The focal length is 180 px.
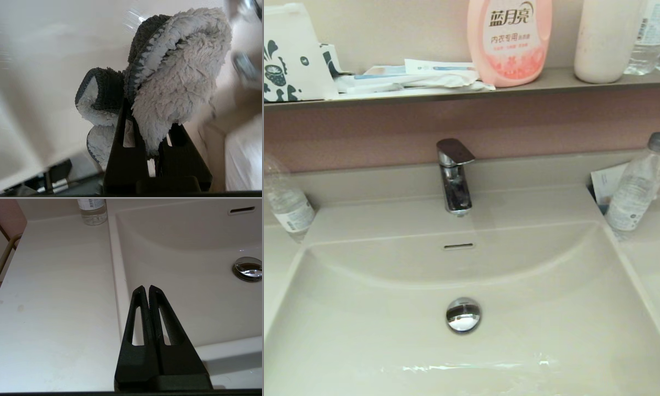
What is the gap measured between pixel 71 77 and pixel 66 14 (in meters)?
0.088

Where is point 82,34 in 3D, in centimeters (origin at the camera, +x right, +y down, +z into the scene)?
(-7.1, -9.4, 25.9)

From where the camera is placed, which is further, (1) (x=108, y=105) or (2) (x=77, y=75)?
(2) (x=77, y=75)

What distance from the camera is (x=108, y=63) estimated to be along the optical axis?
28.2 cm

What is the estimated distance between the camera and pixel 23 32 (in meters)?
0.237

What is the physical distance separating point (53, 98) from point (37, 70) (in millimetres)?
47

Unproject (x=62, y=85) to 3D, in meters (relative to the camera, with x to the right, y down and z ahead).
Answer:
(-0.106, -0.020, 0.272)

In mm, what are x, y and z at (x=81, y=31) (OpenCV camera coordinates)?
(-73, -98, 257)

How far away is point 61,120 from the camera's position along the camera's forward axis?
0.287 meters

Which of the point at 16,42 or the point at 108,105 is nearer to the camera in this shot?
the point at 108,105

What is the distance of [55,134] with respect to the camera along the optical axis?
290 mm

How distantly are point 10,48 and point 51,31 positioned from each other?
0.197 feet

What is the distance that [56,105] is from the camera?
0.278 meters

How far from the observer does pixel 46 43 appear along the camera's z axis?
0.249 meters

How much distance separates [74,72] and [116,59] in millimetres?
69

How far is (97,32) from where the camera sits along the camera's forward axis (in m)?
0.263

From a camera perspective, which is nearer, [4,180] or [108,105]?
[108,105]

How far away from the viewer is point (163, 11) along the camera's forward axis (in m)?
0.288

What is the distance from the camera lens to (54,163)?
30.8 cm

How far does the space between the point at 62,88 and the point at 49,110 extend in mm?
42

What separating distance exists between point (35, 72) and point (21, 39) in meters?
0.047
